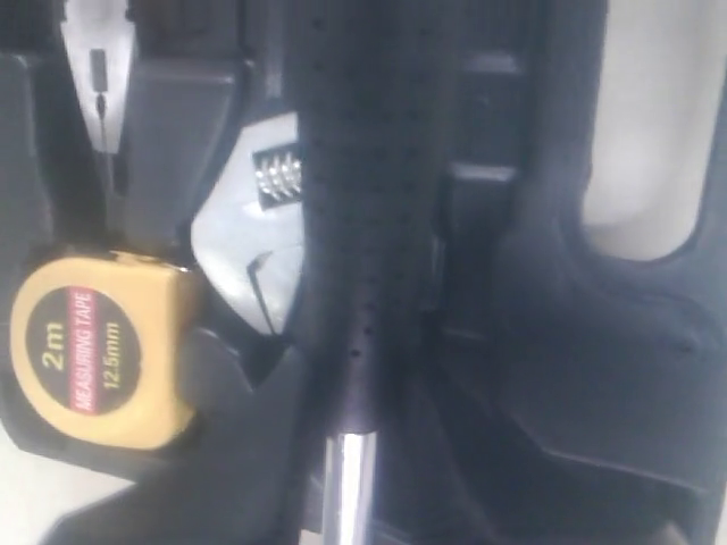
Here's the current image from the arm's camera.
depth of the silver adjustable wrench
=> 14.9 cm.
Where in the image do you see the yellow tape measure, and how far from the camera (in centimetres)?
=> (97, 348), 16.6 cm
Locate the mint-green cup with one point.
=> I don't see the mint-green cup anywhere in the frame.
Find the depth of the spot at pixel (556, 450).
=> 13.2 cm.
